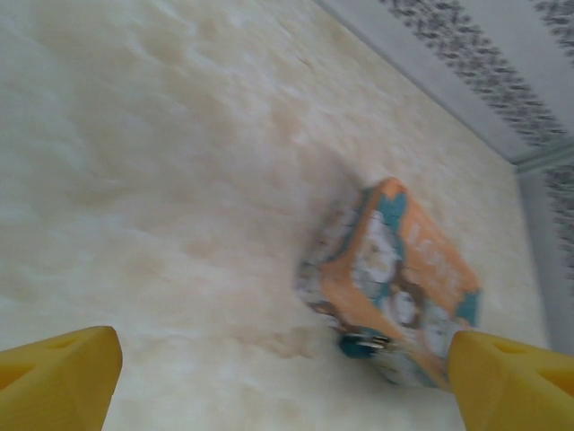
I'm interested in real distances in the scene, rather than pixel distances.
- Euclidean the spot at x=534, y=215–the spot at x=543, y=253: 8.9 centimetres.
- farthest of the spot at x=543, y=253 and the spot at x=421, y=404: The spot at x=543, y=253.
- camera-to-spot at x=534, y=215 distance: 77.1 centimetres.
- the spot at x=21, y=47 depth (from camera): 23.2 centimetres.
- the spot at x=77, y=353 depth from viewpoint: 7.7 centimetres.
- line length the spot at x=77, y=353 to the spot at x=52, y=398: 1.0 centimetres.
- the spot at x=52, y=398 z-depth: 6.9 centimetres.
- the spot at x=332, y=411 camera depth: 30.6 centimetres.
